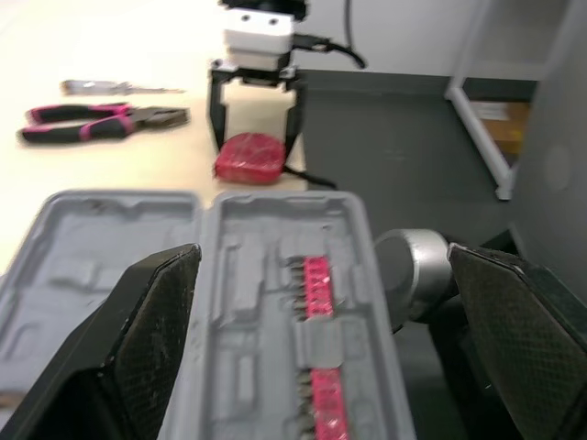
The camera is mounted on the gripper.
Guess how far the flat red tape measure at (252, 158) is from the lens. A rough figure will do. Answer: Depth: 32 centimeters.
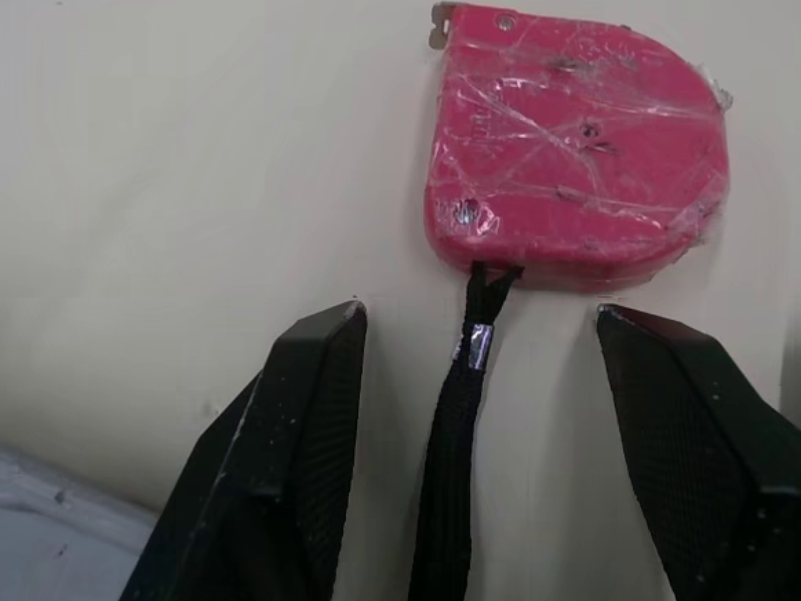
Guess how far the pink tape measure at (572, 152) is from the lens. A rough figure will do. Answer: Depth: 11 centimeters.
